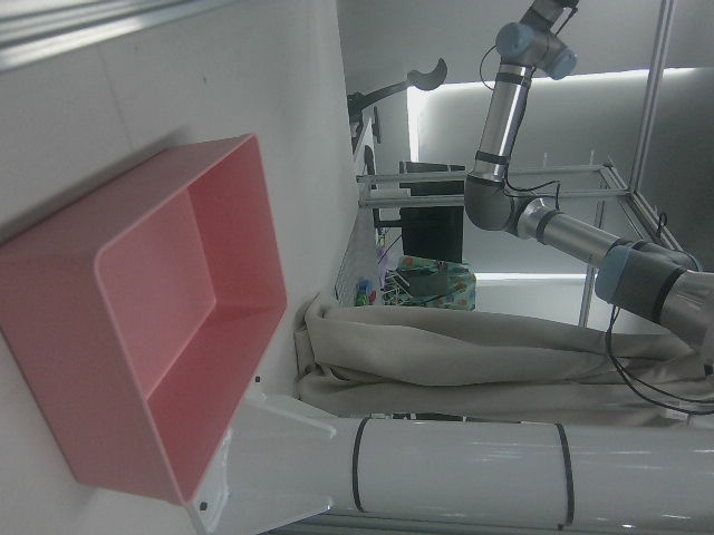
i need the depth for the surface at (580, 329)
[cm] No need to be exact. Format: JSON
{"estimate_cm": 109}
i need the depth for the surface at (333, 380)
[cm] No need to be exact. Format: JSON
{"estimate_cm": 105}
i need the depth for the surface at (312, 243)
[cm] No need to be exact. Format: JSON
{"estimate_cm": 122}
